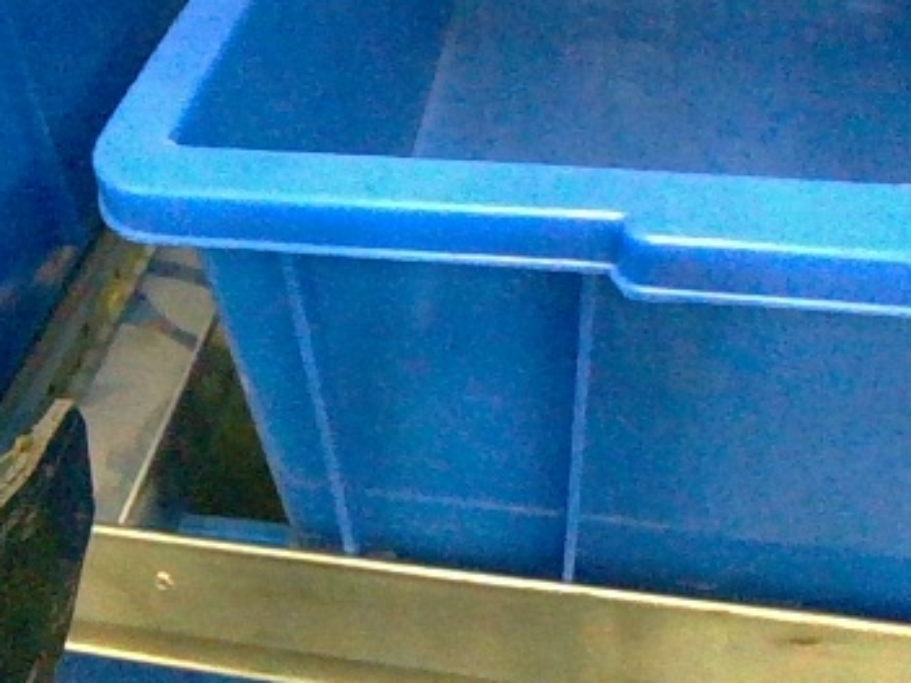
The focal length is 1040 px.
Question: Distance from the end of the fingers to the box at <373, 203>, please. In inches, please. Leave out the unit.
Answer: 4.5

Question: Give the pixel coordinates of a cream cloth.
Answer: Not found.

